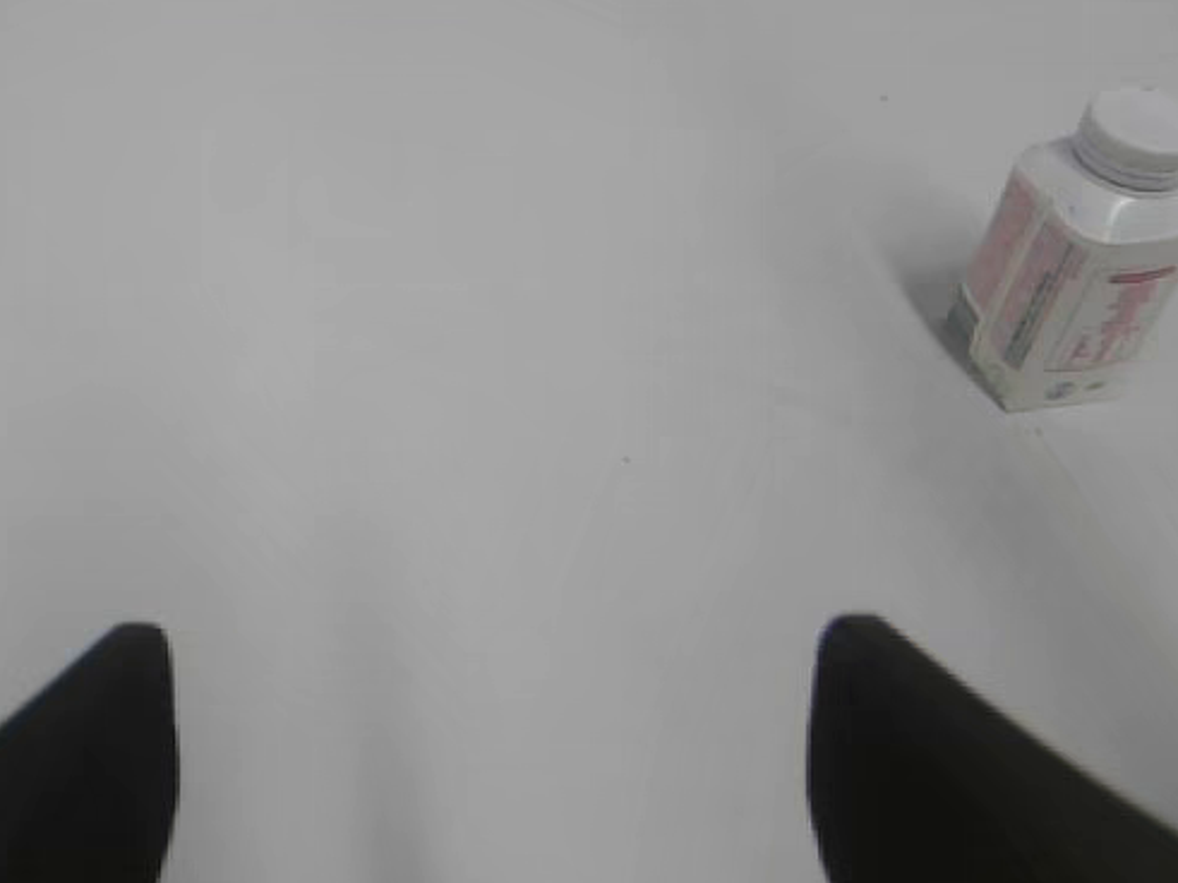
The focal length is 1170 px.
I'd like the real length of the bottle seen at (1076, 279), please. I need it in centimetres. 10.7 cm end to end.
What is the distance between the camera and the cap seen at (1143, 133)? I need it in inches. 13.7 in, roughly.
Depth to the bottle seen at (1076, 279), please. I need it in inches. The bottle seen at (1076, 279) sits about 14.2 in away.
